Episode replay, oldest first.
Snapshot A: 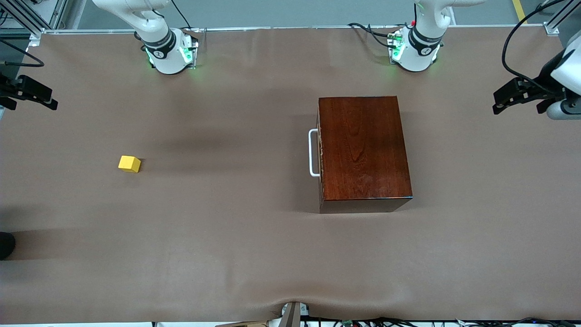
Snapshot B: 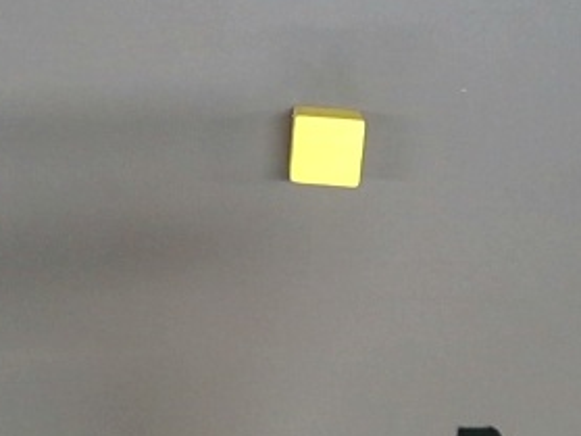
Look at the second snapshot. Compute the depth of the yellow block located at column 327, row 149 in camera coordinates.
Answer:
approximately 57.1 cm
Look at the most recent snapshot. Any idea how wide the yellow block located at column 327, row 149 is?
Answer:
approximately 5.4 cm
